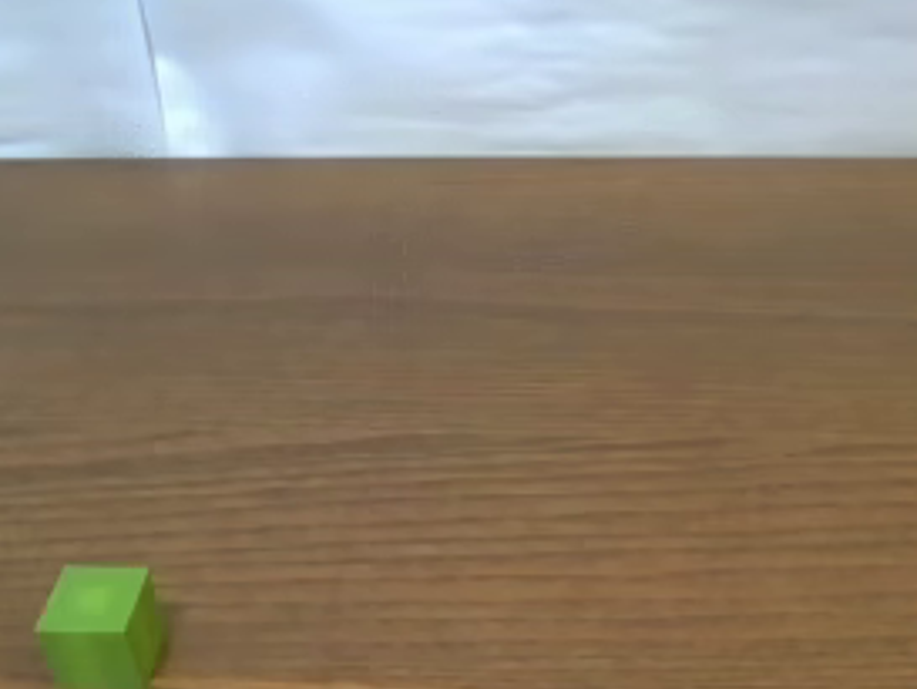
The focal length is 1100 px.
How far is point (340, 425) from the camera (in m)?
0.430
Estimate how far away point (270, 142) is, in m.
0.637
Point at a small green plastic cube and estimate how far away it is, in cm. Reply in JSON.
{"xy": [99, 630], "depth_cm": 31.4}
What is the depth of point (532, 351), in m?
0.467
